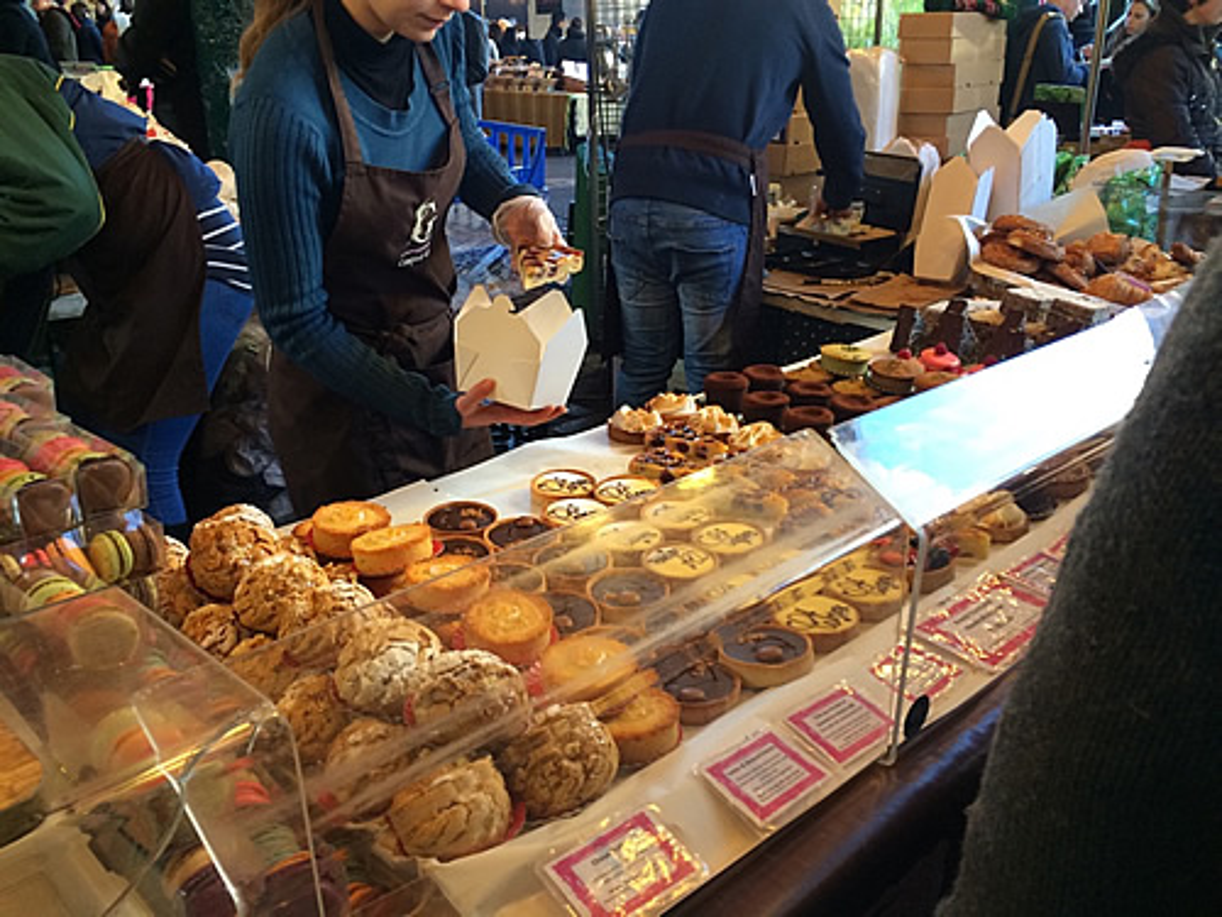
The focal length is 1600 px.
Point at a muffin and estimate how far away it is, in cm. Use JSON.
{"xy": [560, 761], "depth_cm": 121.5}
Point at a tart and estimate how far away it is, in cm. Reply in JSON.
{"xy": [763, 654], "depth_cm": 136.7}
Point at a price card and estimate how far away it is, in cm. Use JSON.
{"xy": [763, 778], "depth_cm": 127.1}
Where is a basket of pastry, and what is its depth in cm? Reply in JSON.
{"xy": [1081, 260], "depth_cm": 251.9}
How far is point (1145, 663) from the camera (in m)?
0.782
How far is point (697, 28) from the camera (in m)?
2.536
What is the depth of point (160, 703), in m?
1.053
